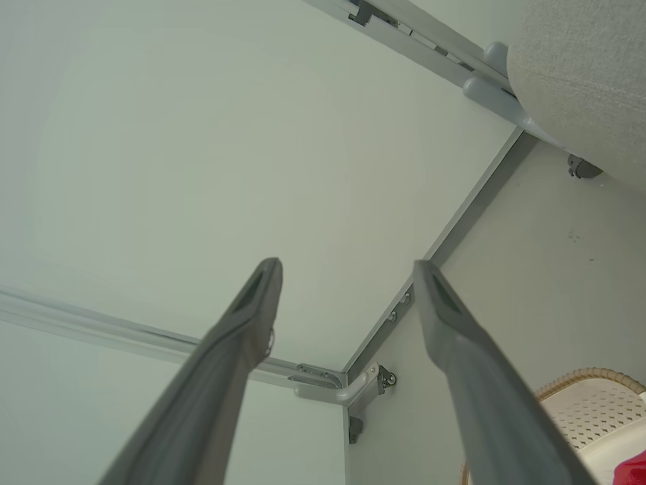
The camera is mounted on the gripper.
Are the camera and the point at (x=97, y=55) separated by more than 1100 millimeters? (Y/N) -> N.
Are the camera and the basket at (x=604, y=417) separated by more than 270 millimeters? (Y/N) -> Y.
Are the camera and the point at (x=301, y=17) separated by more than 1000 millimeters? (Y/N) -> N.
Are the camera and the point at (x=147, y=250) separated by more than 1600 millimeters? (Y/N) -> N.
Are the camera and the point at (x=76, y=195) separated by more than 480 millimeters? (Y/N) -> Y.
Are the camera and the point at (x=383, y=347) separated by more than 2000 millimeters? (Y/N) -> N.
